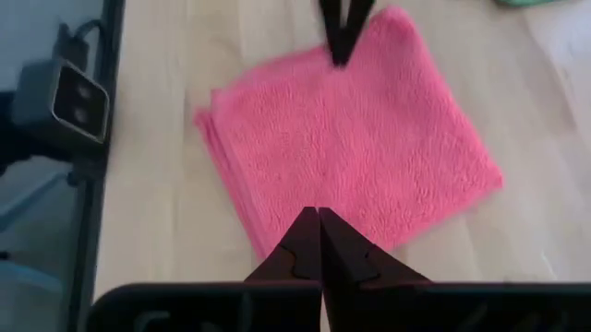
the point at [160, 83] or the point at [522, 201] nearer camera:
point at [522, 201]
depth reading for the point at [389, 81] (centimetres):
22
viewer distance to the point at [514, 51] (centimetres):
23
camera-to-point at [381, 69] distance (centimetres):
23
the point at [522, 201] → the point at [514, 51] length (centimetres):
12
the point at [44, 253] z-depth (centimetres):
20
